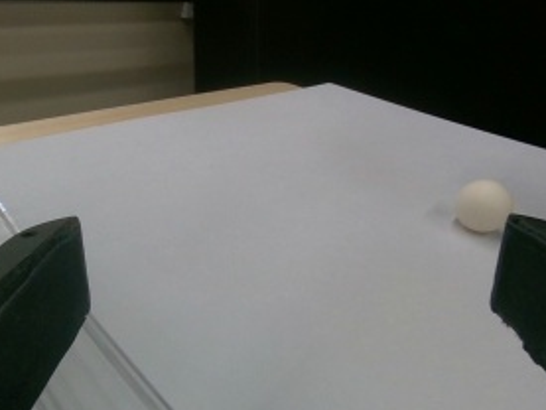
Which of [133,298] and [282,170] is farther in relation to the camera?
[282,170]

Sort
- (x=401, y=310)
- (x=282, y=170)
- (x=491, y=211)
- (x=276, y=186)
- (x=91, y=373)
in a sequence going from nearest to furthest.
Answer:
1. (x=91, y=373)
2. (x=401, y=310)
3. (x=491, y=211)
4. (x=276, y=186)
5. (x=282, y=170)

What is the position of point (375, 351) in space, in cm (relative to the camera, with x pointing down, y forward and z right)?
(7.6, 22.5, 5.3)

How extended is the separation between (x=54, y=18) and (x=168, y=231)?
1439 millimetres

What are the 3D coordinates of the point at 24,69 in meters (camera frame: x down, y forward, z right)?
(-0.457, 1.390, -0.840)

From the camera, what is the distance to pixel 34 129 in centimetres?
46.5

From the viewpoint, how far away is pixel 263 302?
9.65 inches

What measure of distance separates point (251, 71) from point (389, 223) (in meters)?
1.24

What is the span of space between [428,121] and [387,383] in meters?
0.45

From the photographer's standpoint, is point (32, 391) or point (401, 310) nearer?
point (32, 391)

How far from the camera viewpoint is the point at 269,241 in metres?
0.30

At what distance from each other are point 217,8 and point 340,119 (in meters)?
0.99

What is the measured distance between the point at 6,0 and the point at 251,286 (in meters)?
1.46

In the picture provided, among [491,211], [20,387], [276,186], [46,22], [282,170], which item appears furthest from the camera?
[46,22]

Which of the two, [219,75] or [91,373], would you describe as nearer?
[91,373]

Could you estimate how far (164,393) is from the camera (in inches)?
7.34

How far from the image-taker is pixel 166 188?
343 mm

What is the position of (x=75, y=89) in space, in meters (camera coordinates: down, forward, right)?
(-0.429, 1.542, -0.733)

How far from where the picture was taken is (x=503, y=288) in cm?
8.4

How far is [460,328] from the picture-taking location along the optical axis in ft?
0.82

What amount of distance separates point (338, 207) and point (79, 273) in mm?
284

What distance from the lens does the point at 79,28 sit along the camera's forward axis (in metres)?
1.47

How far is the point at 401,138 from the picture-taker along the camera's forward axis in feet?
1.68
